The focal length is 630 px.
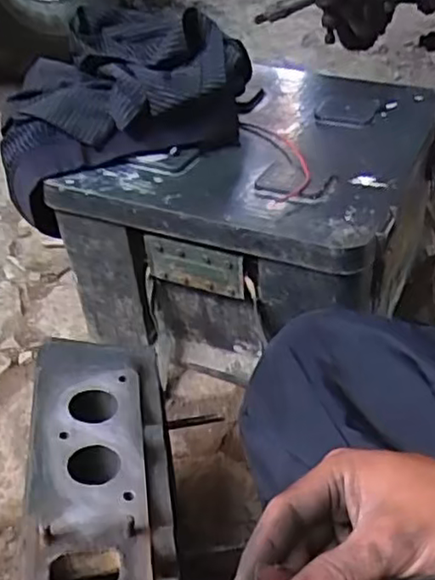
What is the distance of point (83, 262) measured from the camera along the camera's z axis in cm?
74.1

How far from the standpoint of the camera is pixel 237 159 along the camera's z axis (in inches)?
28.36

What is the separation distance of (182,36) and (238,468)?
468mm

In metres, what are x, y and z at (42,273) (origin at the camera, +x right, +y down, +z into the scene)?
(-0.261, -0.019, 1.002)

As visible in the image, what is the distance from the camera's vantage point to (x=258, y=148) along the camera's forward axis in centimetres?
73.6

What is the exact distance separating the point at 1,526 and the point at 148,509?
0.27 meters

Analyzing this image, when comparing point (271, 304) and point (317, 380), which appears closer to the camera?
point (317, 380)

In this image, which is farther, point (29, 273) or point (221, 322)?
point (29, 273)

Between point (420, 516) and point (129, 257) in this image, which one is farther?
point (129, 257)

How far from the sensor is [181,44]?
73.9 cm

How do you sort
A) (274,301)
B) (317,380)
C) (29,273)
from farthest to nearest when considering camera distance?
(29,273), (274,301), (317,380)

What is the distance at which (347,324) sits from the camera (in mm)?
476

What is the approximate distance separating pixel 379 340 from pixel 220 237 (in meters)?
0.22

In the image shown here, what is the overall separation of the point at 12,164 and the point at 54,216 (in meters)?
0.07

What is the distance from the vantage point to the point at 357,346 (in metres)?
0.46

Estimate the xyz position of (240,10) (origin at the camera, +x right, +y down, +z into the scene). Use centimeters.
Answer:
(8.5, -86.8, 213.3)

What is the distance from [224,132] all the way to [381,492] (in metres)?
0.51

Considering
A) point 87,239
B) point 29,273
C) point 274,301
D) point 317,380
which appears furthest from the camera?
point 29,273

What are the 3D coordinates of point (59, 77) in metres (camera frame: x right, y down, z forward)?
(-0.166, -0.223, 0.738)

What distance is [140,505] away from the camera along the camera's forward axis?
0.41 metres

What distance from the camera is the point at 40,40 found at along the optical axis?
1.50 metres

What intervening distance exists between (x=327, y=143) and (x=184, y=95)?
6.39 inches

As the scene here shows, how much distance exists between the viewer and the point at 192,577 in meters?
0.46
